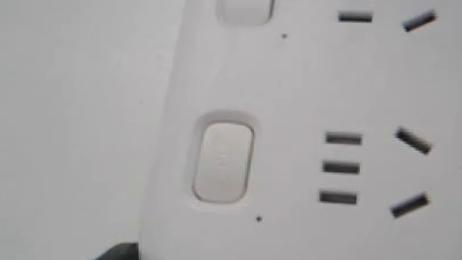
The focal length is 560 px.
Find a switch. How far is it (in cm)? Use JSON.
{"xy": [222, 171], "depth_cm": 11.7}
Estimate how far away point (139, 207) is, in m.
0.148
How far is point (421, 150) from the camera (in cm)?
11.5
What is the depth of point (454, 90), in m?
0.118
